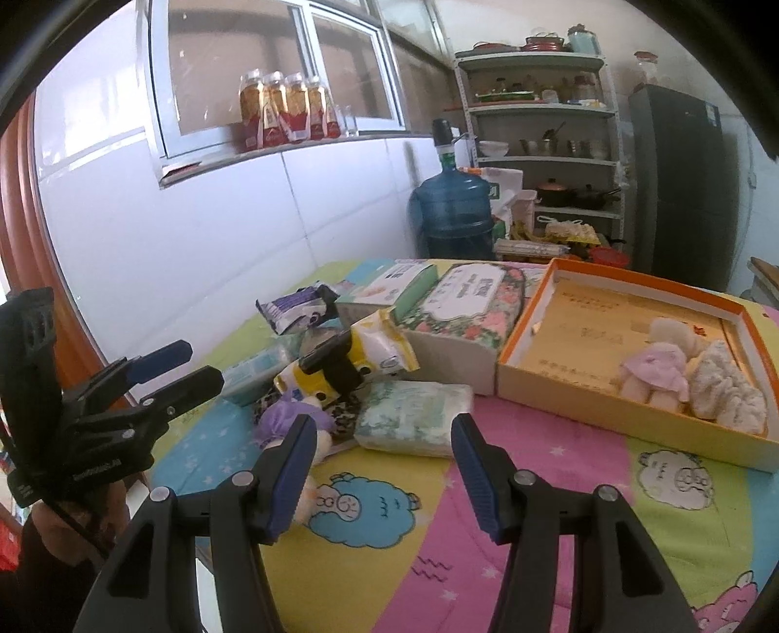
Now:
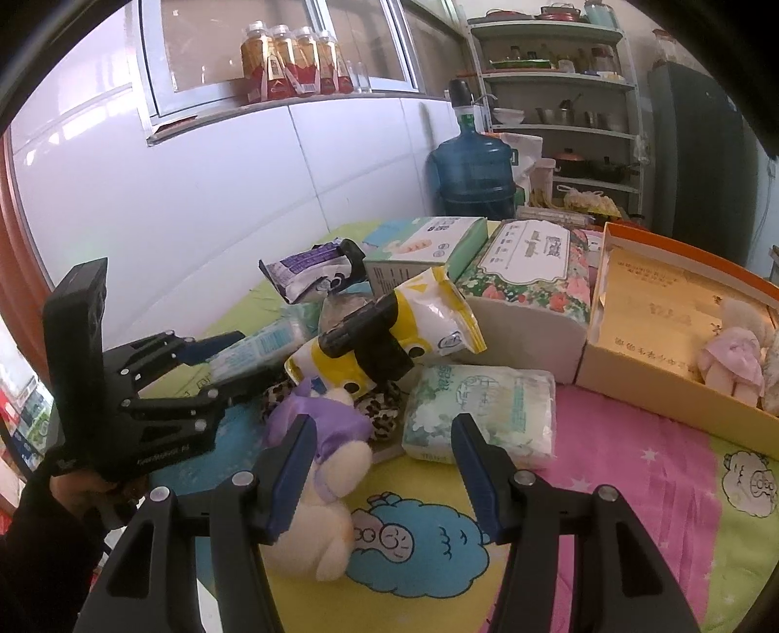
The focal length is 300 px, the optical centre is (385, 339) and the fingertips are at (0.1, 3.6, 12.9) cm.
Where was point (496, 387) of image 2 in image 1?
[425, 396]
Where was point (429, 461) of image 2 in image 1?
[374, 449]
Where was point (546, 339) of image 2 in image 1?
[467, 361]
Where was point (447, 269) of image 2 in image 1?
[392, 310]
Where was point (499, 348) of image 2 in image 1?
[432, 368]
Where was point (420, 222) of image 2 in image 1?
[383, 269]
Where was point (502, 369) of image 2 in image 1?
[431, 383]
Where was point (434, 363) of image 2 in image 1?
[381, 379]
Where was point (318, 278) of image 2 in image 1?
[299, 316]
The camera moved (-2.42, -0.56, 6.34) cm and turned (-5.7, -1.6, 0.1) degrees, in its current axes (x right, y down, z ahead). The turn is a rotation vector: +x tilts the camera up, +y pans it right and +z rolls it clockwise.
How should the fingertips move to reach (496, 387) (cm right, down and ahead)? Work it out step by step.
Same point in image 1: (425, 396)
Lens distortion: too large to triangulate
Estimated depth ≈ 14.7 cm
Right of the camera ≈ 5.8 cm
Down from the camera ≈ 2.5 cm
Offset = (right, down, depth) − fingertips = (5.8, 2.5, 14.7) − (0.1, 3.6, 12.9) = (5.7, -1.1, 1.8) cm
Between the fingers? no
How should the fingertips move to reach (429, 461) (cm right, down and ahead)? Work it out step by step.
Same point in image 1: (374, 449)
Lens distortion: too large to triangulate
Estimated depth ≈ 15.0 cm
Right of the camera ≈ 2.3 cm
Down from the camera ≈ 6.6 cm
Offset = (right, down, depth) − fingertips = (2.3, 6.6, 15.0) − (0.1, 3.6, 12.9) = (2.2, 3.0, 2.1) cm
Between the fingers? no
